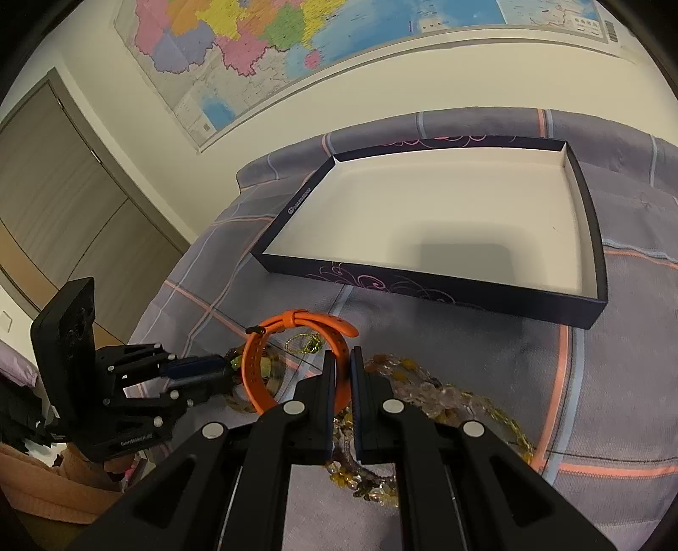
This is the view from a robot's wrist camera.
(1) Which is closer to where the photo was taken from, the dark blue box located at (427, 287) or the spot at pixel (337, 132)? Answer in a sentence.
Solution: Pretty sure it's the dark blue box located at (427, 287).
(2) Need depth of the spot at pixel (337, 351) from the camera. Tell me briefly.
Solution: Roughly 12.6cm.
(3) Determine whether the orange watch located at (293, 360) or the spot at pixel (393, 432) is closer to the camera. Answer in a sentence.
Solution: That's the spot at pixel (393, 432).
